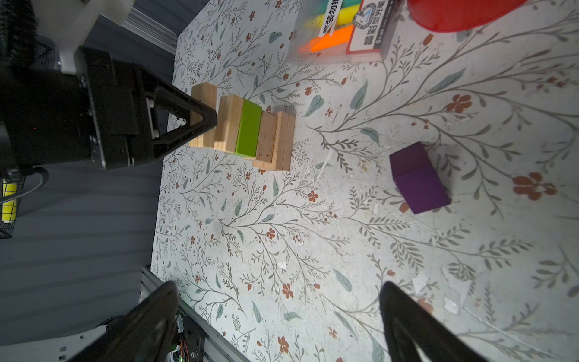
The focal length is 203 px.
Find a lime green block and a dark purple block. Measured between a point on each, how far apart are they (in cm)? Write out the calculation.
Lime green block: pixel (248, 128), depth ≈ 24.3 cm
Dark purple block: pixel (418, 178), depth ≈ 16.6 cm
Gap in the image plane ≈ 16.0 cm
Depth gap = 24.3 - 16.6 = 7.7 cm
Total distance = sqrt(gap in the image plane^2 + depth gap^2) = sqrt(16.0^2 + 7.7^2) = 17.8 cm
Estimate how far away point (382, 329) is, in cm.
19.3
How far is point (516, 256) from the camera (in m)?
0.14
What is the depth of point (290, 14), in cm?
32.5
